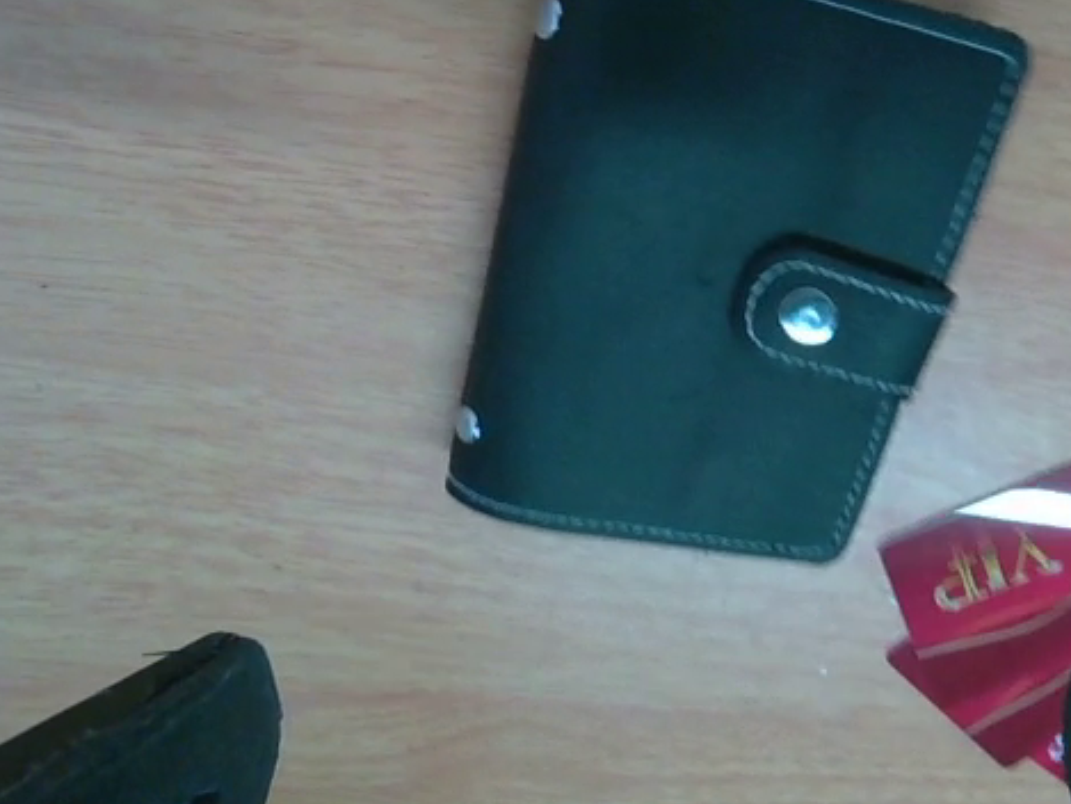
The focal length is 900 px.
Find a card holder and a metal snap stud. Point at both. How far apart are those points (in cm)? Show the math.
Card holder: at (754, 142), depth ≈ 14.6 cm
Metal snap stud: at (804, 314), depth ≈ 15.4 cm
Offset across the image ≈ 2.9 cm
Depth offset = 15.4 - 14.6 = 0.8 cm
Total distance = sqrt(offset across the image^2 + depth offset^2) = sqrt(2.9^2 + 0.8^2) = 3.0 cm
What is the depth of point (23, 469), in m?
0.175
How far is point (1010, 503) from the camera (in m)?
0.197
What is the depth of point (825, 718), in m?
0.219
